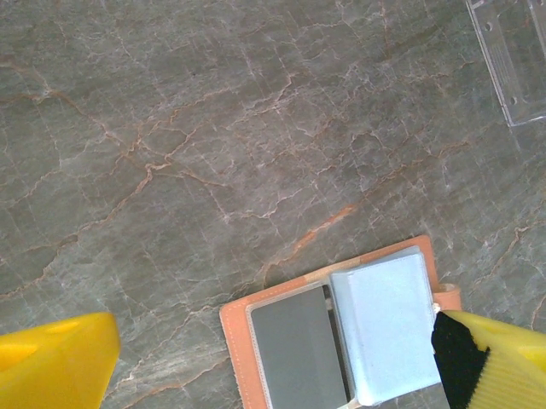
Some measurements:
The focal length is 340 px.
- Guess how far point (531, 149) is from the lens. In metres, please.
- 0.279 metres
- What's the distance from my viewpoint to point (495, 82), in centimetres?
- 26.6 centimetres
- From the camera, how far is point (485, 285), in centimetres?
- 26.8 centimetres
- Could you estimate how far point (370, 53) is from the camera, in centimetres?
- 23.5 centimetres
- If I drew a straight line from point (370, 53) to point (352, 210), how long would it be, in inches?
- 4.4 inches
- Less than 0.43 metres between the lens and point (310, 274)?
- yes
